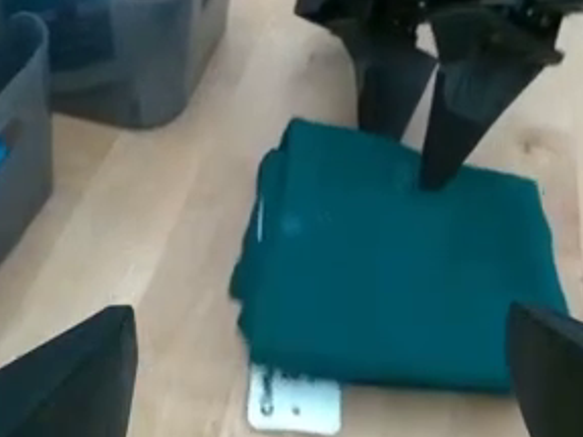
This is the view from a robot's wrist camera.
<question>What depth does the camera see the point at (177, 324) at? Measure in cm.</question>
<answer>26.7 cm.</answer>
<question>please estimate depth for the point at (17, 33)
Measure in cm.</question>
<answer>27.8 cm.</answer>
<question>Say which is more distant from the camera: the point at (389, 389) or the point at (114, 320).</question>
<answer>The point at (389, 389).</answer>
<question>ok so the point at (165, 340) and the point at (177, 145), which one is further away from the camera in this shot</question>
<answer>The point at (177, 145).</answer>
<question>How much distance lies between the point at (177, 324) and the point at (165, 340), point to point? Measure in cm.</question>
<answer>0.9 cm.</answer>
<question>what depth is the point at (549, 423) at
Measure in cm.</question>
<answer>9.6 cm.</answer>
